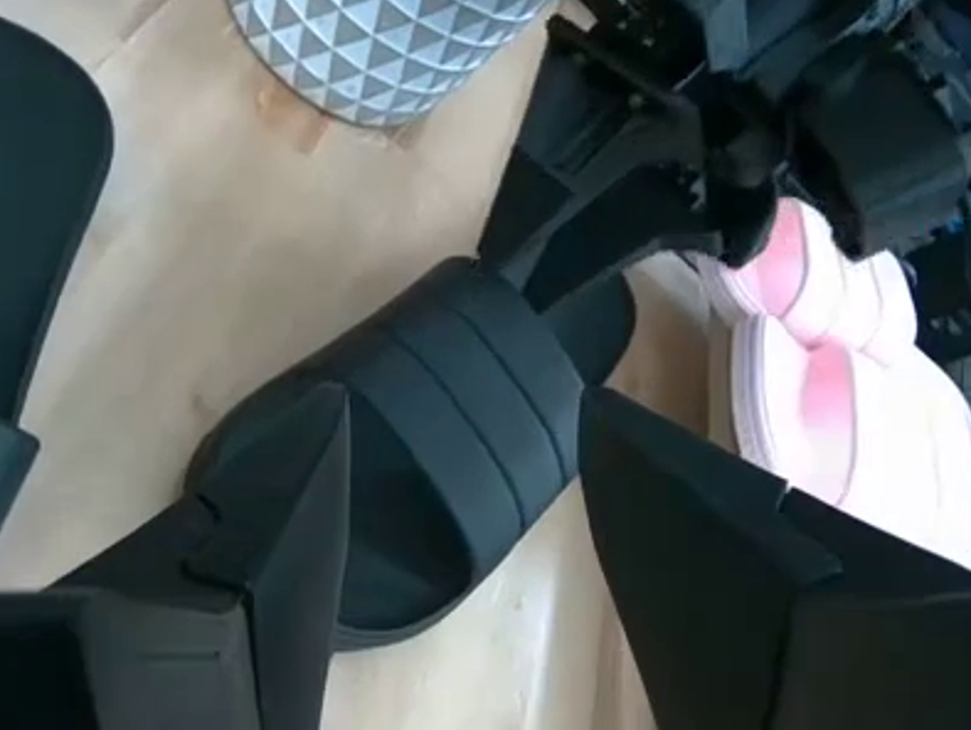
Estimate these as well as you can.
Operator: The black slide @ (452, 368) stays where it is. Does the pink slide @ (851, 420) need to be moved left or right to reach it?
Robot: left
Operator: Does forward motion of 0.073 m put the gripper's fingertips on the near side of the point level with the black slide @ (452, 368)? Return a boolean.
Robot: True
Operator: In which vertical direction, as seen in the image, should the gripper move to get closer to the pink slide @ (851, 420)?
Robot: down
